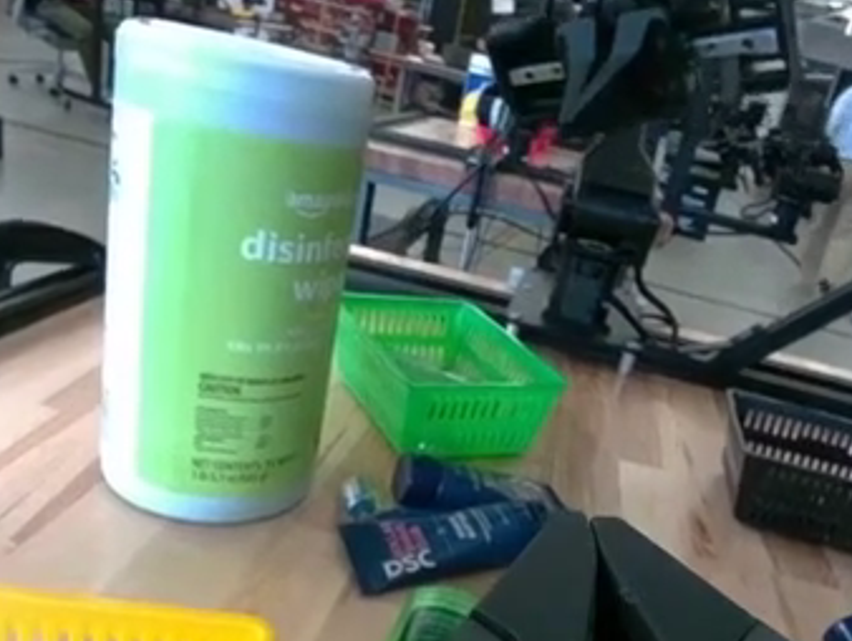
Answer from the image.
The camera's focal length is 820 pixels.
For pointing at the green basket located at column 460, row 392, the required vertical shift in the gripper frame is down.
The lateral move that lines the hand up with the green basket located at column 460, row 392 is 1.7in left.
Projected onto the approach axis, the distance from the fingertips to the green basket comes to 14.7in.
